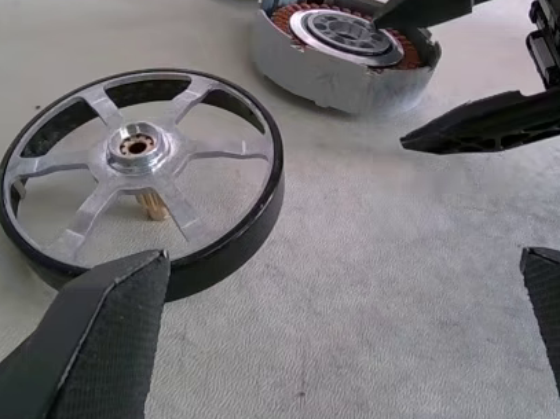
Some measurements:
Compute the depth of the point at (424, 253) in camera coordinates.
1: 19.8 cm
2: 39.1 cm
3: 152.4 cm
4: 77.2 cm

1

How far away from the viewer does the point at (190, 166) sit?
1: 34.6 cm
2: 7.4 cm
3: 20.7 cm
4: 12.4 cm

3

Between the point at (35, 285) and the point at (208, 138), which is further from where the shot was taken?
1: the point at (208, 138)
2: the point at (35, 285)

1

Quick one: depth of the point at (361, 129)?
1: 40.8 cm
2: 24.9 cm

2

In this picture, how far from the camera is the point at (109, 286)?
1: 17.0 cm
2: 8.0 cm

2

Checking: how far is the point at (552, 257) from my camera right now?
1: 9.4 cm
2: 2.6 cm
3: 4.9 cm

1

